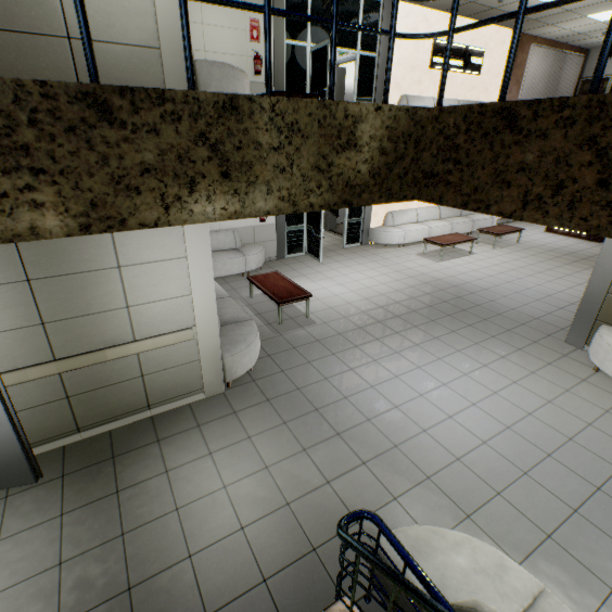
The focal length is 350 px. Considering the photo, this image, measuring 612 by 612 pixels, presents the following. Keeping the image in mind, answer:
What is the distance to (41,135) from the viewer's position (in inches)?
26.1

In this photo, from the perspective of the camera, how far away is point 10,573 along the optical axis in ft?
9.65

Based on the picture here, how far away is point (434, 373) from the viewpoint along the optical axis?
18.5 ft

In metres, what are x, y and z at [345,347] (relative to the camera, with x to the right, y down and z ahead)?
(0.70, 0.74, 6.27)

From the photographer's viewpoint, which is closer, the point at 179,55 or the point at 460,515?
the point at 179,55

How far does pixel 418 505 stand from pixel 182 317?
3380mm

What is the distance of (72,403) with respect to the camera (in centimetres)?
402

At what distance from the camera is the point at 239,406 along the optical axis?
4844mm

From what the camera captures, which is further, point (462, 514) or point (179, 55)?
point (462, 514)

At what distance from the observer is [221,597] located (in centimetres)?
286

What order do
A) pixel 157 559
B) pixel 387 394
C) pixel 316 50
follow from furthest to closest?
1. pixel 316 50
2. pixel 387 394
3. pixel 157 559

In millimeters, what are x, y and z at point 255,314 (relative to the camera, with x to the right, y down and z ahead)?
(-1084, 164, 7340)

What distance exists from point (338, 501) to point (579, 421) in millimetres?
3559

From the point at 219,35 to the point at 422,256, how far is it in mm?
8028

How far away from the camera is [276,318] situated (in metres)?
7.19

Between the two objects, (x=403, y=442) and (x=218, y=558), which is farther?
(x=403, y=442)

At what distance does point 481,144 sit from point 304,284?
7837mm

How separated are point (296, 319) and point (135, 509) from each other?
14.3ft

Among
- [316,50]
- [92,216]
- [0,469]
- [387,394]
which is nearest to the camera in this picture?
[92,216]

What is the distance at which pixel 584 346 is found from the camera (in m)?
6.38

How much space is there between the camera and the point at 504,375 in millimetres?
5654

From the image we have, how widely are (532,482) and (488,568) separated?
71.0 inches

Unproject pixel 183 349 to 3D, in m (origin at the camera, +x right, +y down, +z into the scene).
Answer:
(-1.61, 0.57, 4.53)
